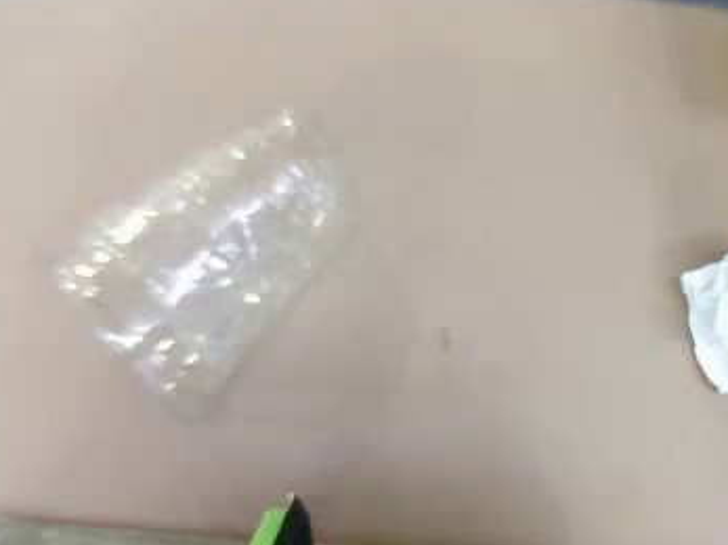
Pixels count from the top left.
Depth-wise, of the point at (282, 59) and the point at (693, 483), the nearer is the point at (693, 483).
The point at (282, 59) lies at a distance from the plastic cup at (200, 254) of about 98 mm.
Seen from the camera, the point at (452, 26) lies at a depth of 343 mm.
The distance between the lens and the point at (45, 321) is 331 mm.
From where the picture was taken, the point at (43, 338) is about 329 mm away.
